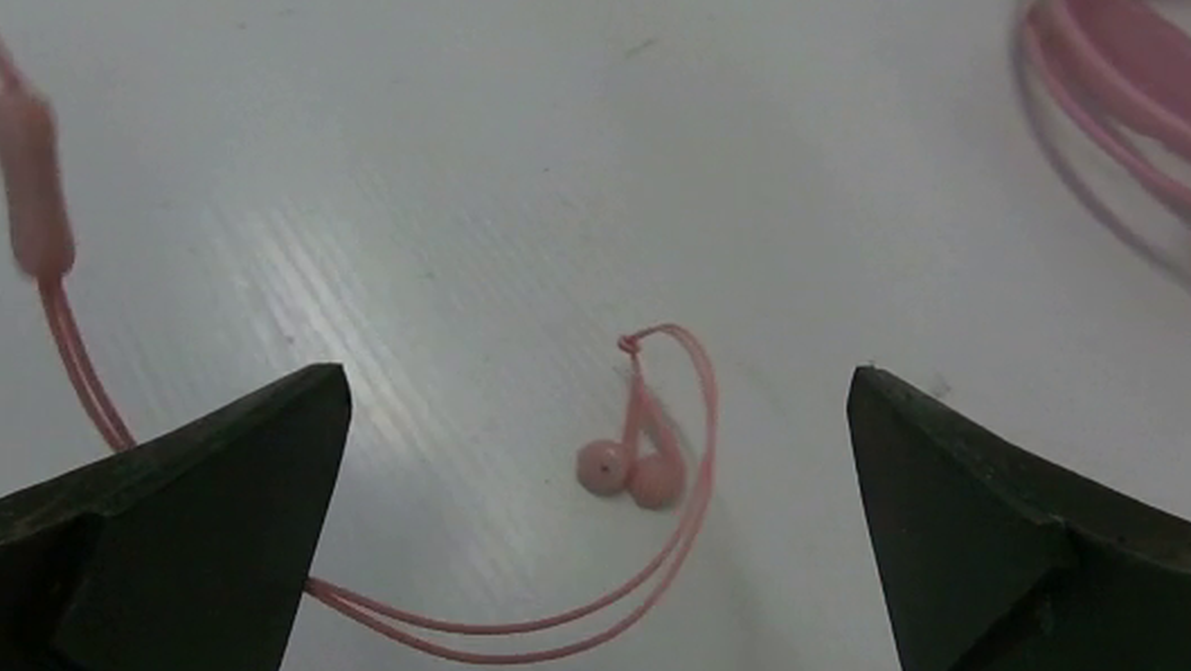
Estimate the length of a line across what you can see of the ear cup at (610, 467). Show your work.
True span ≈ 1.8 cm
Opposite edges: (577, 467), (633, 467)
Span in the image = 633 − 577 = 56 px
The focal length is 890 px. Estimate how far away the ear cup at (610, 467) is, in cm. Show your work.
Distance from the camera = focal length × true span ÷ span in the image = 890 × 1.8 ÷ 56 = 28.6 cm
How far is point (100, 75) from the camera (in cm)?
30.6
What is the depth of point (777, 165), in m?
0.331
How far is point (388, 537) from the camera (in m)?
0.261
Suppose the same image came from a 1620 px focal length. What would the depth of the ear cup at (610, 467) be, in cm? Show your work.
Distance from the camera = focal length × true span ÷ span in the image = 1620 × 1.8 ÷ 56 = 52.1 cm
